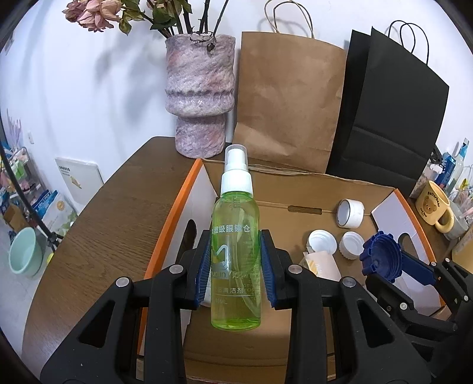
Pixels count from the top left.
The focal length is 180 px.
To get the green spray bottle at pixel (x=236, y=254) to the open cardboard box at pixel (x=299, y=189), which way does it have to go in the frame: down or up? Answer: up
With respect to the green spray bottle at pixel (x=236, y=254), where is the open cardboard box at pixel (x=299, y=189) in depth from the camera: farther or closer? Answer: farther
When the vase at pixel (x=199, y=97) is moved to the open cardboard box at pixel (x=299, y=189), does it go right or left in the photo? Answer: right
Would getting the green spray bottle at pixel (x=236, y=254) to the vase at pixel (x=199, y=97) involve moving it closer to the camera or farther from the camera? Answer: farther
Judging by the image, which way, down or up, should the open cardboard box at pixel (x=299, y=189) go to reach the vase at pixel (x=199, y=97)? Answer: up
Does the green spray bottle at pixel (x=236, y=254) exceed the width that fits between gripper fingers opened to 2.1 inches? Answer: no
